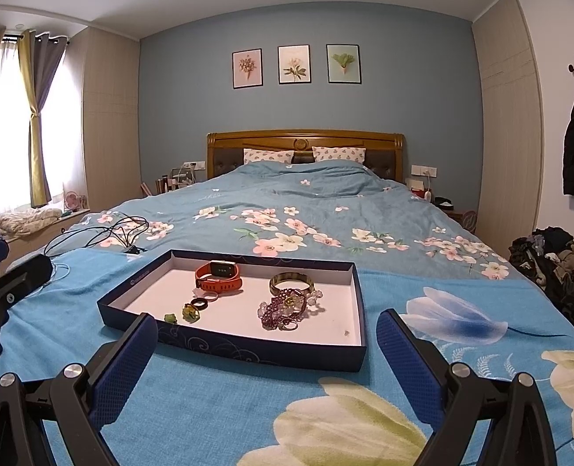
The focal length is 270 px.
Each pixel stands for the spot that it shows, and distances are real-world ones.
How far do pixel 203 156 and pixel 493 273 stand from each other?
2.590 meters

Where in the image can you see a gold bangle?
(291,283)

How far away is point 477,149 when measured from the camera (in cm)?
201.3

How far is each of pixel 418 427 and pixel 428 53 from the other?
276.5 cm

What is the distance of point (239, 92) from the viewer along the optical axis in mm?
2302

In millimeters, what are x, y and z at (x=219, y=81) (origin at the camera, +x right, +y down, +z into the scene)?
(-631, -1500, 2296)

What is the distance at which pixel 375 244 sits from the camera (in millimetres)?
812

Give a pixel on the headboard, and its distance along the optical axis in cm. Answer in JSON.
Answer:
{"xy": [304, 146], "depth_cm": 227.1}

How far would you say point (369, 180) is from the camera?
1.839 m

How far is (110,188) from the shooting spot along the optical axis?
2315 millimetres

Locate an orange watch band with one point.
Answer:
(219, 278)

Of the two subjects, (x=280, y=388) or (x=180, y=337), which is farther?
(x=180, y=337)

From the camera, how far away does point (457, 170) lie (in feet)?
6.972

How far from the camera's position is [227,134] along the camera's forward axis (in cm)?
239.5

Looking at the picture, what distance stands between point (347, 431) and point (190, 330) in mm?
167

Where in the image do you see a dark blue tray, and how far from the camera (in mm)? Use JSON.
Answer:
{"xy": [246, 351], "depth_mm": 229}

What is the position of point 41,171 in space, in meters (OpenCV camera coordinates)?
(-2.203, -0.589, 1.637)

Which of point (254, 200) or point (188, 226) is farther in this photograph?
point (254, 200)

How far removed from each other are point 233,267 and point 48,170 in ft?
8.704

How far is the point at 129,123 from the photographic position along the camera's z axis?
2.432m

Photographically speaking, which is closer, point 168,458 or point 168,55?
point 168,458
